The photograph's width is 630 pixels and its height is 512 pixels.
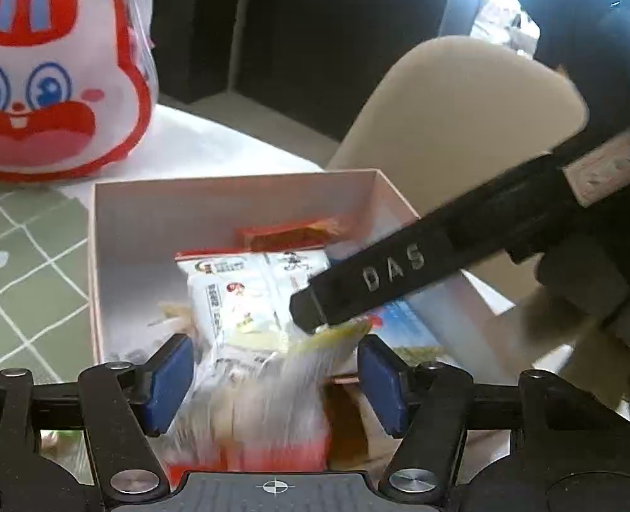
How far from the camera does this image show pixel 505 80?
0.59 metres

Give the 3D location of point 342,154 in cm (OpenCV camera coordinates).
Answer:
(4.4, -15.9, 73.0)

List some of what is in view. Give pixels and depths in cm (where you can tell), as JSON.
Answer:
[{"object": "open white box", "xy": [234, 185], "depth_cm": 29.1}, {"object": "big rabbit-faced bag", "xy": [32, 65], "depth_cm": 27.5}, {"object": "clear packet", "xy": [260, 400]}]

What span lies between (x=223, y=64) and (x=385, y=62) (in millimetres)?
891

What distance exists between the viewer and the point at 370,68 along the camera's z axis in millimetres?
1940

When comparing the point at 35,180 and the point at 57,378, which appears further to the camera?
the point at 35,180

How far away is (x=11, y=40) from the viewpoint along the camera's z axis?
0.26m

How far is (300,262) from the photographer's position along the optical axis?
259mm

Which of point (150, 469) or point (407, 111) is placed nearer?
point (150, 469)

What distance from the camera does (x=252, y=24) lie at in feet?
7.11

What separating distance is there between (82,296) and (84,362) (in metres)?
0.05

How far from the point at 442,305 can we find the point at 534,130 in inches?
16.65

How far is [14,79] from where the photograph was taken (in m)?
0.27

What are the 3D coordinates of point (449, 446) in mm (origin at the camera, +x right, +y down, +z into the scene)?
(23, 32, 73)

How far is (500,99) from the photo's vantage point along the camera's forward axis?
0.60 meters

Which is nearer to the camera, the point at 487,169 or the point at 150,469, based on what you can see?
the point at 150,469

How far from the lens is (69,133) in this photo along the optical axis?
1.046 ft

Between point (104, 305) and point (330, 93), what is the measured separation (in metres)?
2.02
